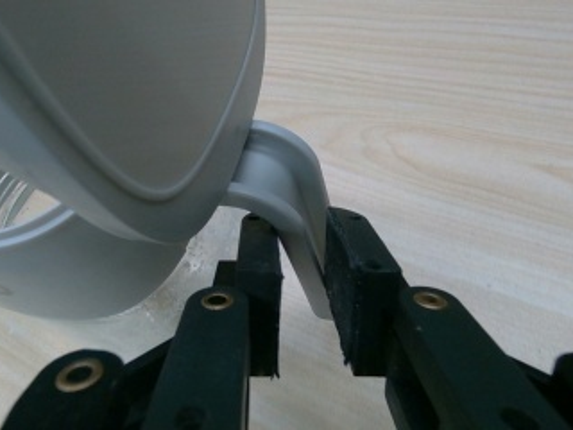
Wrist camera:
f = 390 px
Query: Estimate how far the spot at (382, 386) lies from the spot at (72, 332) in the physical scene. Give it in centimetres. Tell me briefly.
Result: Somewhere around 13.6 centimeters.
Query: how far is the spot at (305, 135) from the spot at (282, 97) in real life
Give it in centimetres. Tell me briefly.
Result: My estimate is 3.8 centimeters.
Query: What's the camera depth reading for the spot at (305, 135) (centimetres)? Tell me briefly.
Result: Roughly 22.1 centimeters from the viewpoint.
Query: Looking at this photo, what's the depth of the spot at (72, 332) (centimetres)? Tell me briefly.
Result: I'd say 17.3 centimeters.
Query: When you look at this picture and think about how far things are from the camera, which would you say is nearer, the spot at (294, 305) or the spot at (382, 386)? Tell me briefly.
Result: The spot at (382, 386) is the nearer one.
